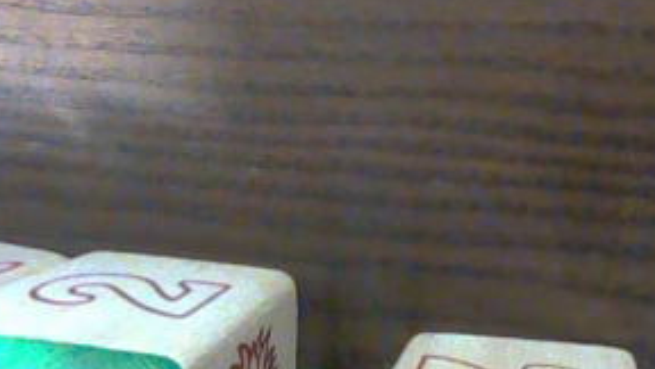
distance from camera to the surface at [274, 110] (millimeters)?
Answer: 98
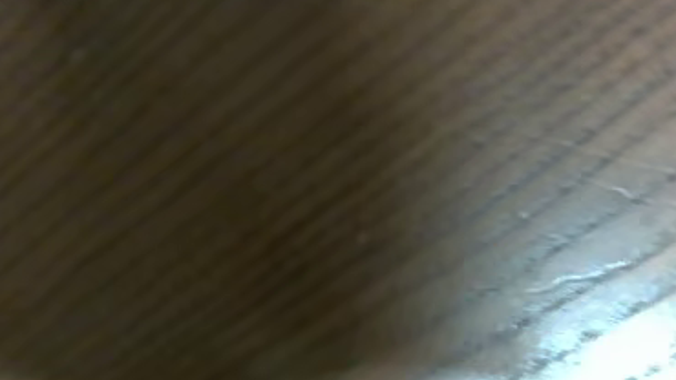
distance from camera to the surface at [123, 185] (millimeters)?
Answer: 107
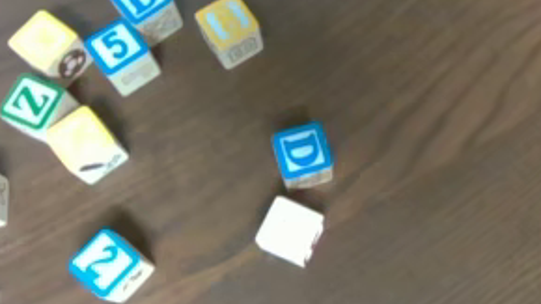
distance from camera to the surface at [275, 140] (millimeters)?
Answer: 379
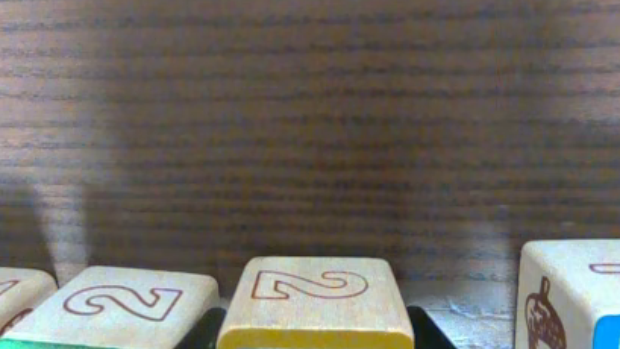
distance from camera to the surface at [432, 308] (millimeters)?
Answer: 105
